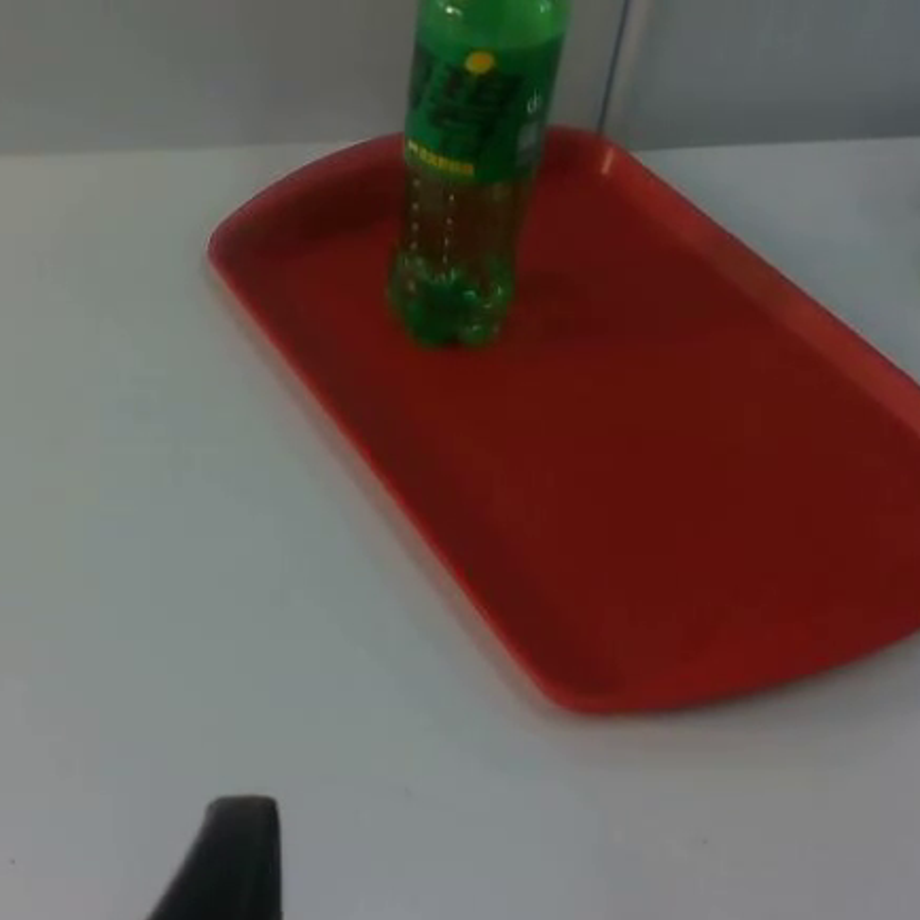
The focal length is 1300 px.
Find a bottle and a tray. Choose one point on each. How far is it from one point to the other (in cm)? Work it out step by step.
Bottle: pixel (488, 49), depth ≈ 51.9 cm
Tray: pixel (681, 484), depth ≈ 57.3 cm
Gap in the image plane ≈ 19.5 cm
Depth gap = 57.3 − 51.9 = 5.4 cm
Straight-line distance = √(gap in the image plane² + depth gap²) = √(19.5² + 5.4²) = 20.2 cm
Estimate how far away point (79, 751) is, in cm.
47.3
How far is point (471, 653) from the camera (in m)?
0.51
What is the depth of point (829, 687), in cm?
50.2
